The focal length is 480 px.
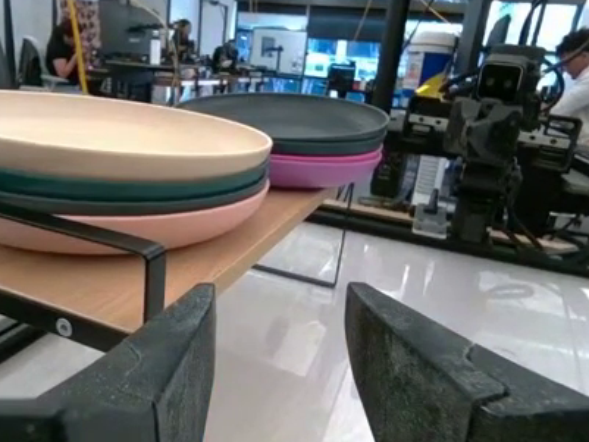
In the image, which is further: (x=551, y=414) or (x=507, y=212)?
(x=507, y=212)

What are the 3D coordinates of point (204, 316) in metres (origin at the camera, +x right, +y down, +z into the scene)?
(-0.017, 0.018, 0.087)

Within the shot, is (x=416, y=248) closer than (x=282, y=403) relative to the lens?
No

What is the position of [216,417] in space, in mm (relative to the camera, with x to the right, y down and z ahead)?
(-57, 143, 338)

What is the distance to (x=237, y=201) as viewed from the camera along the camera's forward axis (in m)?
0.23

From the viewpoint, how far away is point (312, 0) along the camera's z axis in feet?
16.84

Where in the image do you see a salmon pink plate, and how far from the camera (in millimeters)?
(188, 228), 218 millimeters

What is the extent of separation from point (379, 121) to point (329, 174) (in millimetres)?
77

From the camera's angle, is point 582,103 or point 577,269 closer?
point 577,269

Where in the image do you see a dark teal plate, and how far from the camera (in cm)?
(82,188), 18.1 cm

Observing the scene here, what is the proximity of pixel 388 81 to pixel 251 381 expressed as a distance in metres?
0.88

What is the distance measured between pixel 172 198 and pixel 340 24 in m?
5.41

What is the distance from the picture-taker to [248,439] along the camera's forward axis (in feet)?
1.05

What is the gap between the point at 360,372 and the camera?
0.316 ft

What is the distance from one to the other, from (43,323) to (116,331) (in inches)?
1.39

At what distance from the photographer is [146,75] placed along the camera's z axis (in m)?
3.95

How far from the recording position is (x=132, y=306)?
7.19 inches

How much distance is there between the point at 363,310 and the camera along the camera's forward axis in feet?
0.30

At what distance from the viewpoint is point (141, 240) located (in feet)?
0.54
